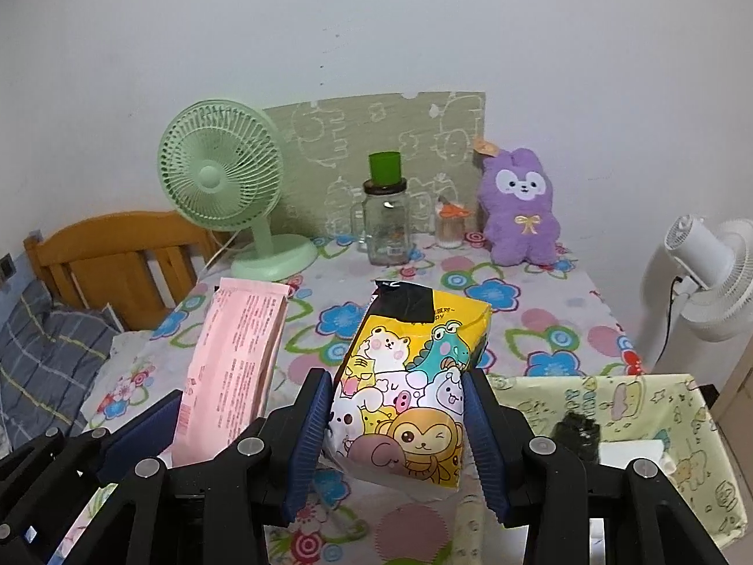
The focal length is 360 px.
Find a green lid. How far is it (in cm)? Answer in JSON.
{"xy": [385, 169], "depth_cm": 53.7}
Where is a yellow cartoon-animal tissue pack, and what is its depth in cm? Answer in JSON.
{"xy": [414, 395], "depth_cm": 11.0}
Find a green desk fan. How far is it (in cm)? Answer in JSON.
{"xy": [226, 181], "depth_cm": 45.7}
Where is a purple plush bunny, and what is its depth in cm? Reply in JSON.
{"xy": [520, 216], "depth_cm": 56.0}
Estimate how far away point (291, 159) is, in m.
0.664
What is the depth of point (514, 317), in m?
0.467
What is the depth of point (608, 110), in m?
0.554
